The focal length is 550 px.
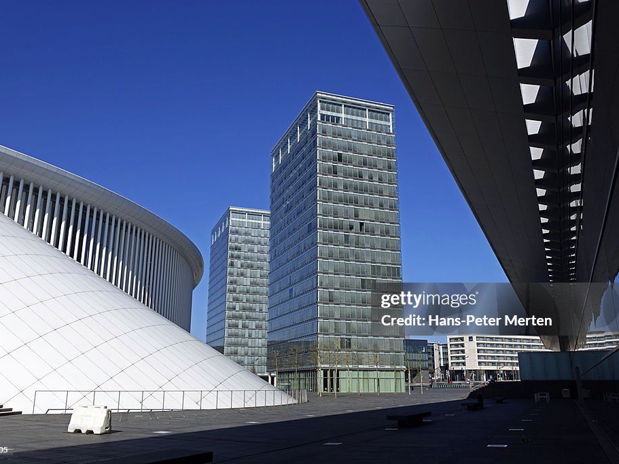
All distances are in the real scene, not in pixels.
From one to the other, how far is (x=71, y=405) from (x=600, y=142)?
22.3 metres

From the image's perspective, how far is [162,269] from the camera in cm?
6374

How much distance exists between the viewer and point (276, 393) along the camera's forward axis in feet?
114

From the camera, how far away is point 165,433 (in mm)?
16139

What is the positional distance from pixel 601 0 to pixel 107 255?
52775mm

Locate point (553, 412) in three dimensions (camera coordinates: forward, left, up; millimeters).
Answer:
(29247, -12809, -9496)

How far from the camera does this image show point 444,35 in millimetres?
11064

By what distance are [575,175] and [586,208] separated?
309 cm

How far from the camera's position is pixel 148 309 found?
113 feet

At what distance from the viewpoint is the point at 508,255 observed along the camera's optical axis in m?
34.0

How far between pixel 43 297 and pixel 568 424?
2386 centimetres

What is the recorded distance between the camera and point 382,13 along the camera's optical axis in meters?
10.6

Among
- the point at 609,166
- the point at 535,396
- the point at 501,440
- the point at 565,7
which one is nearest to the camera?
the point at 609,166

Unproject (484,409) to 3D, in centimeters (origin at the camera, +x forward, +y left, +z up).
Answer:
(3382, -1066, -1079)

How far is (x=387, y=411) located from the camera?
1271 inches

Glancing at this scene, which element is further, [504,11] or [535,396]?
[535,396]

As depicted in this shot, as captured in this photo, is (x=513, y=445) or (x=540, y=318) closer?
(x=513, y=445)

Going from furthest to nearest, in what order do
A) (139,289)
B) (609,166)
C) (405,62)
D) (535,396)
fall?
(139,289), (535,396), (405,62), (609,166)

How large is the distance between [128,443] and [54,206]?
40.5m

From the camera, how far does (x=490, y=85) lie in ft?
42.3

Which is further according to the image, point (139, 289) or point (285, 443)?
point (139, 289)

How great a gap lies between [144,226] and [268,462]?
52037 millimetres

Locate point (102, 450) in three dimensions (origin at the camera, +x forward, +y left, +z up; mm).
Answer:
(11940, 4489, -4723)
